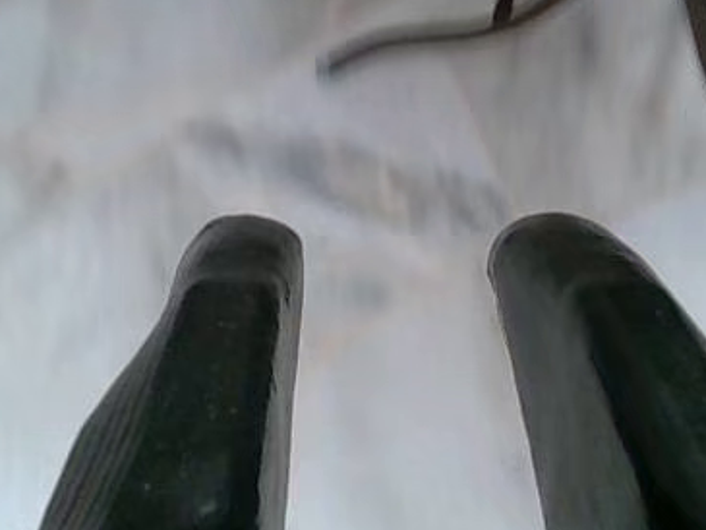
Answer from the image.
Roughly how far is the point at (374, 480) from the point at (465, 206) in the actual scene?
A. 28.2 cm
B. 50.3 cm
A
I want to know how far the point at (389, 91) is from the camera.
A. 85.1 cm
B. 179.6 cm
A
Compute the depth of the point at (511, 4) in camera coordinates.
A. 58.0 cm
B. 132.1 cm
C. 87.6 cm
C
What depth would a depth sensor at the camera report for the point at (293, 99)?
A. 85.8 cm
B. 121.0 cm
A
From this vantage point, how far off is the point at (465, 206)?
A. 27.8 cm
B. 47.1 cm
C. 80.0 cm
C
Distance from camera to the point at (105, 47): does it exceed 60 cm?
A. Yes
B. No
A
